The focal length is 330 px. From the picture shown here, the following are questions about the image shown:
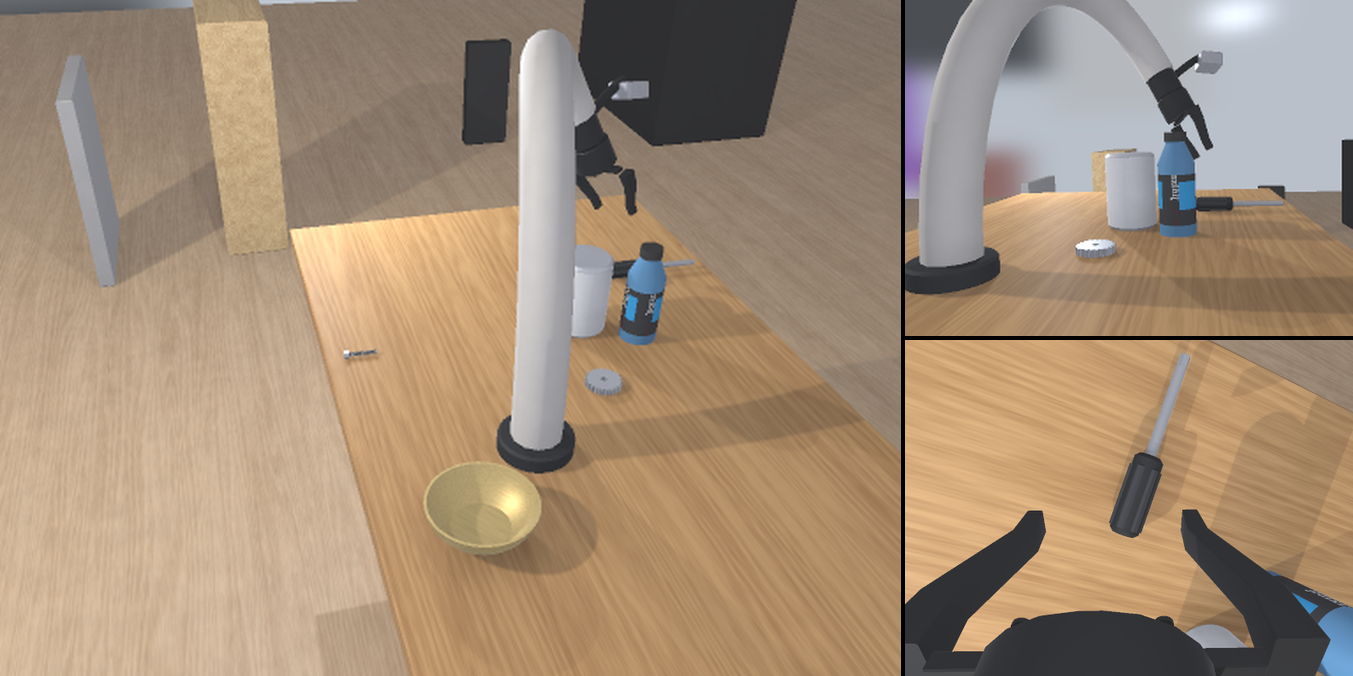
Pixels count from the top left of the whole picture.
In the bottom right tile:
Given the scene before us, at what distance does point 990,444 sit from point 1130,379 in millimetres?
114

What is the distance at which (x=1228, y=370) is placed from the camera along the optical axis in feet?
0.886

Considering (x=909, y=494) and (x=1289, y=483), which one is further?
(x=1289, y=483)

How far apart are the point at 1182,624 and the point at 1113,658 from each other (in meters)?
0.240

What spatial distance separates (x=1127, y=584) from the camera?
0.270 metres

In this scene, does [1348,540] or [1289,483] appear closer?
[1289,483]

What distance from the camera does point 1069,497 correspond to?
250mm

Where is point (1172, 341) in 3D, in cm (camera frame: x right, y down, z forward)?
(3.4, -13.1, 25.5)

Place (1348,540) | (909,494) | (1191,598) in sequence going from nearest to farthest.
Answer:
(909,494) < (1191,598) < (1348,540)

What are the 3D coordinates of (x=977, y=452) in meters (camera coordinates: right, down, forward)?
(-0.105, -0.038, 0.230)

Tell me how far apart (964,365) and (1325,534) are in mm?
339

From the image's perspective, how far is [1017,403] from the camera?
233 millimetres

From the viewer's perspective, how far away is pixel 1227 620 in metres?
0.300

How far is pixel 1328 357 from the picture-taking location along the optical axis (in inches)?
40.08

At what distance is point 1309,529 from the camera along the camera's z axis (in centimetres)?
31.1

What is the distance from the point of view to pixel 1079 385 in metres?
0.242

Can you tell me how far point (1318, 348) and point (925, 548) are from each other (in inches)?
46.94
